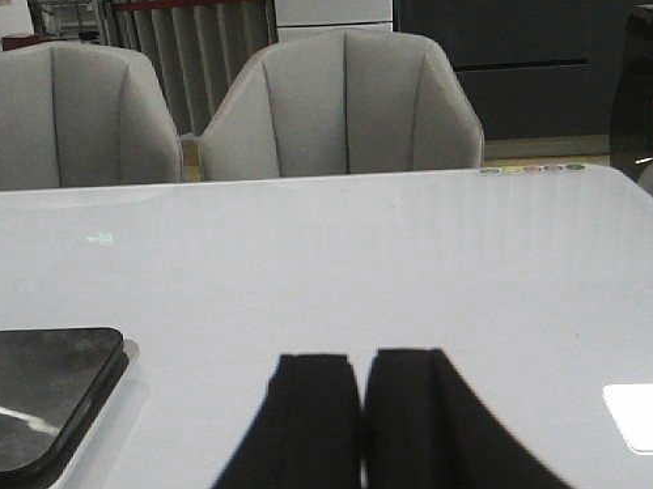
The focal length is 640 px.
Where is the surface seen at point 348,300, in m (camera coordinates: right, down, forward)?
(0.020, 0.049, 0.566)

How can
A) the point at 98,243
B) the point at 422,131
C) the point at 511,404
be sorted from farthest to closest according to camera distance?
the point at 422,131 → the point at 98,243 → the point at 511,404

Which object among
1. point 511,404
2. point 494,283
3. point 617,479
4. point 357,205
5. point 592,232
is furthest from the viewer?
point 357,205

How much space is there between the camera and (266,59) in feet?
3.754

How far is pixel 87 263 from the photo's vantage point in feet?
2.225

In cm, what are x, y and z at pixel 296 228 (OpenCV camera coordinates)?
(-3.4, -1.9, 73.0)

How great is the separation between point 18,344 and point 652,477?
1.339 feet

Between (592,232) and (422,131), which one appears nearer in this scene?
(592,232)

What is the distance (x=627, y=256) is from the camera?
604 mm

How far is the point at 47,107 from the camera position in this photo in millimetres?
1193

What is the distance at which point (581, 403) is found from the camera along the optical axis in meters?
0.417

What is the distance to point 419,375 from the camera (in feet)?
0.361

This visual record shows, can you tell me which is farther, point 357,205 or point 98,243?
point 357,205

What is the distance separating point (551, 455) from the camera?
37.8cm

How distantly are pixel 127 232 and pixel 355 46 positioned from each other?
0.592m

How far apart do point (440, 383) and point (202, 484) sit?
12.09 inches

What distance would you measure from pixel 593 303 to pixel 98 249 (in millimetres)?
505

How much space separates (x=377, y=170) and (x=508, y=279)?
0.606 meters

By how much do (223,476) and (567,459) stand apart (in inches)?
13.51

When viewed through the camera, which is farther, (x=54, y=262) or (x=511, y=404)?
(x=54, y=262)

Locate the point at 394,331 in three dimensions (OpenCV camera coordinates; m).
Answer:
(0.054, 0.069, 0.513)

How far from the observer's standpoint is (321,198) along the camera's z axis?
0.817 meters

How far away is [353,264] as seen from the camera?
2.063 feet
